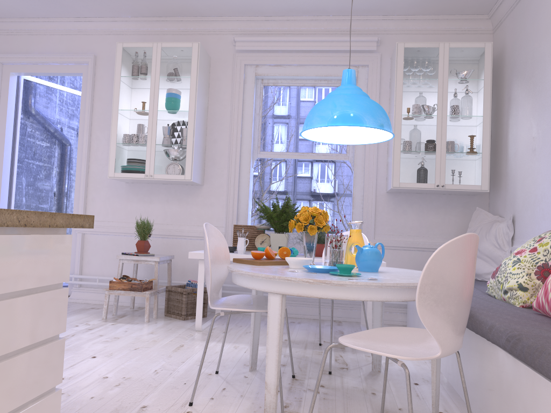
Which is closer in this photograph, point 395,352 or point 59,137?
point 395,352

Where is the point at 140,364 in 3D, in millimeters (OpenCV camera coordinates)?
(-792, 924, 2793)

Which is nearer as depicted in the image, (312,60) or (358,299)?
(358,299)

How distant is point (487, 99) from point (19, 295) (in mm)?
3966

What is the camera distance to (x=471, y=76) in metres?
4.15

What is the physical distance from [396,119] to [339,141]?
1.27 metres

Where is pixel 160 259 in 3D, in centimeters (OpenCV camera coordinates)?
(-102, 47, 421)

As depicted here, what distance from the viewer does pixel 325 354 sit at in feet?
5.44

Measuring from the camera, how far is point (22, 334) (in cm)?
127

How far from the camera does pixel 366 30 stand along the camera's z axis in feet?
15.3

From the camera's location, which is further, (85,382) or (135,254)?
(135,254)

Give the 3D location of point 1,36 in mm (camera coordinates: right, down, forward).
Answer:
(-2946, -1828, 5138)

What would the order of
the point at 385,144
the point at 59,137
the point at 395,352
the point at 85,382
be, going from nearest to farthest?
the point at 395,352 → the point at 85,382 → the point at 385,144 → the point at 59,137

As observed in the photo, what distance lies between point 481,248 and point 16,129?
194 inches

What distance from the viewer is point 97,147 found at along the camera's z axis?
4.94m

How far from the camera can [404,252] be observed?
4516 mm

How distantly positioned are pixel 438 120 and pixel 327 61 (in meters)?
1.26

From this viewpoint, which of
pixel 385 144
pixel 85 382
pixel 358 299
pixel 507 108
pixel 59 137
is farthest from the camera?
pixel 59 137

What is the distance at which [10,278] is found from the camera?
121 cm

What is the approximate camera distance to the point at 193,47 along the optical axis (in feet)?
14.6

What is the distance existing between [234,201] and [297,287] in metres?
2.82

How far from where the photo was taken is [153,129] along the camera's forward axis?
176 inches

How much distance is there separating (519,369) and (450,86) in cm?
300
